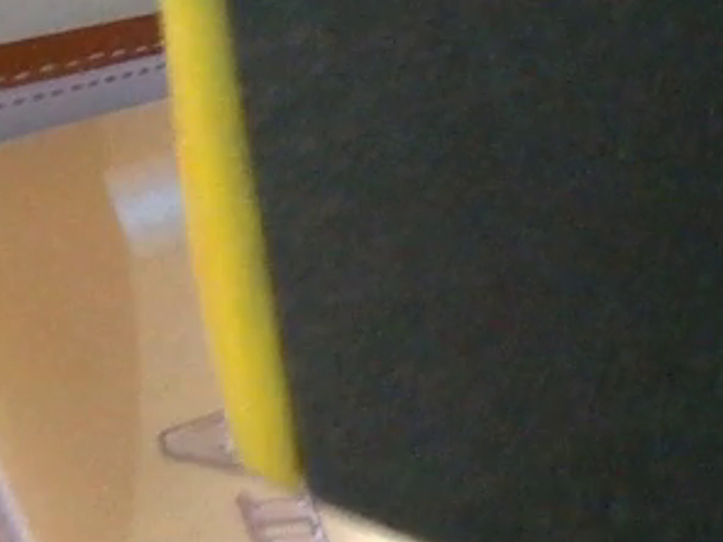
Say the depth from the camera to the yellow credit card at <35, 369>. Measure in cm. About 11.8 cm.
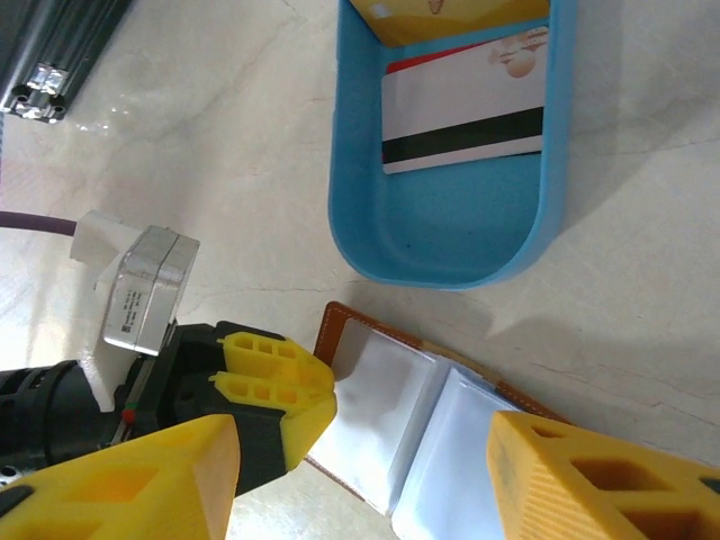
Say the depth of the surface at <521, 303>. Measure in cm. About 20.7 cm.
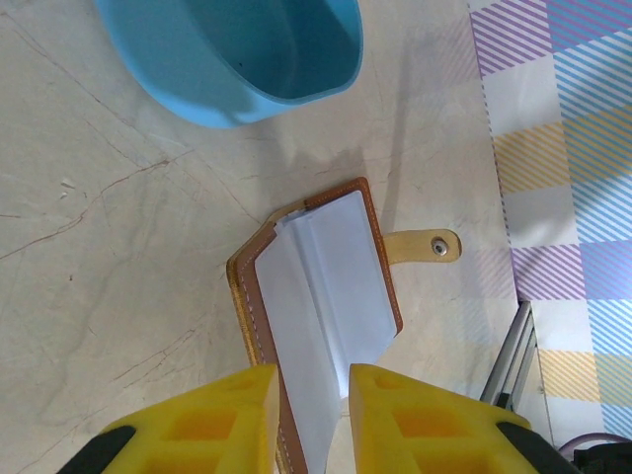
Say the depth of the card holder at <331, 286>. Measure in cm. About 19.7 cm.
